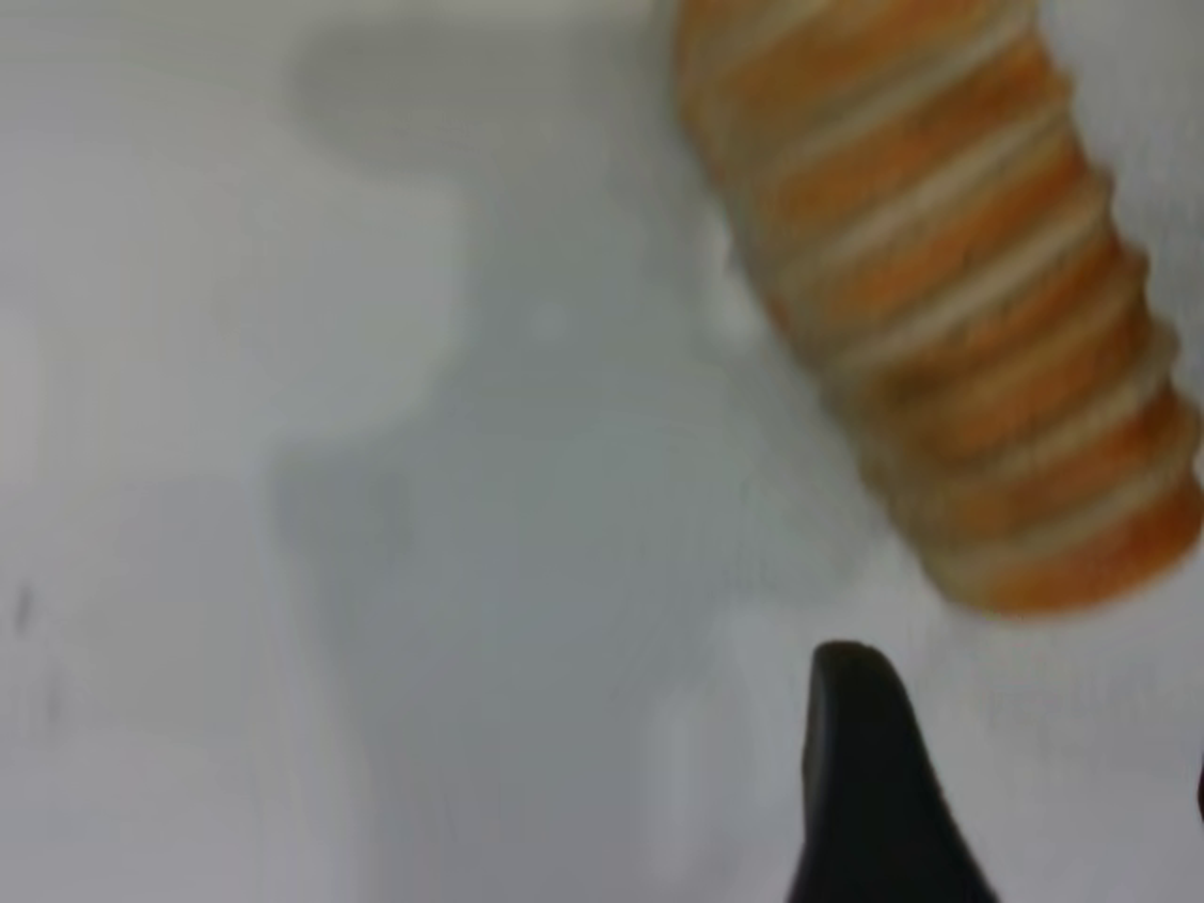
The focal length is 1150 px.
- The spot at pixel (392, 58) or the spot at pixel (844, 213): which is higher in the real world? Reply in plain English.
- Of the spot at pixel (392, 58) and the spot at pixel (844, 213), the spot at pixel (844, 213) is higher.
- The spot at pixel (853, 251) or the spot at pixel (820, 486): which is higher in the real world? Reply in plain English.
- The one that's higher is the spot at pixel (853, 251).
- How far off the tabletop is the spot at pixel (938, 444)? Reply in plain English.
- Measured up from the tabletop, the spot at pixel (938, 444) is at 4.2 cm.
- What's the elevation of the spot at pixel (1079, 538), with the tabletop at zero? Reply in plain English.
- Relative to the tabletop, the height of the spot at pixel (1079, 538) is 4.4 cm.
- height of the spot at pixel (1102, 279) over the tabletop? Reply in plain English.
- Measured up from the tabletop, the spot at pixel (1102, 279) is at 3.9 cm.
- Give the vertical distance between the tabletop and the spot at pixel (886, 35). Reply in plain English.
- The spot at pixel (886, 35) is 4.1 cm above the tabletop.
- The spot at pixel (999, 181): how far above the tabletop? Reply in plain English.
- The spot at pixel (999, 181) is 4.3 cm above the tabletop.
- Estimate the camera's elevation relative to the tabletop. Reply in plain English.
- The lens's height over the tabletop is 24.7 cm.
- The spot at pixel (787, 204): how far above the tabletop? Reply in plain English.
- Relative to the tabletop, the height of the spot at pixel (787, 204) is 3.8 cm.
